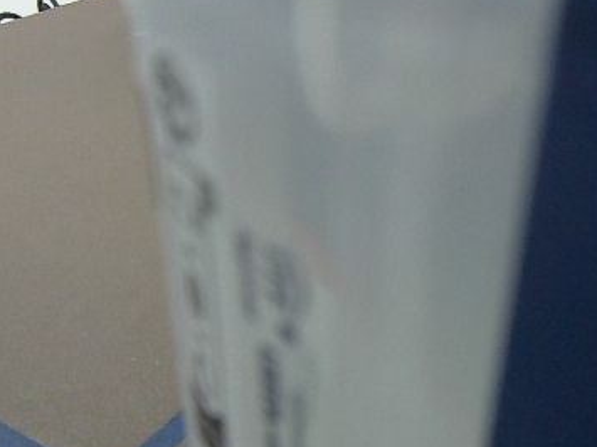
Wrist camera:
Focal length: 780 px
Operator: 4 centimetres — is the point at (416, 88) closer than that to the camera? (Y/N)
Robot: N.
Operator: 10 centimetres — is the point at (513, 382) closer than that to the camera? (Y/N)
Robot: Y.
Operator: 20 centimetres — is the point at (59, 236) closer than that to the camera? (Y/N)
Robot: N.
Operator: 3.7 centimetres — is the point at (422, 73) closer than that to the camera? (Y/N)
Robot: N.
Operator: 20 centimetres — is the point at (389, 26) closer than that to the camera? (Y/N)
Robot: Y.
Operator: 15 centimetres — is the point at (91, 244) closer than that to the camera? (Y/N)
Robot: N.
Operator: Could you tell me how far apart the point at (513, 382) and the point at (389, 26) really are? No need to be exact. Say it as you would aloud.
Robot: Four centimetres.
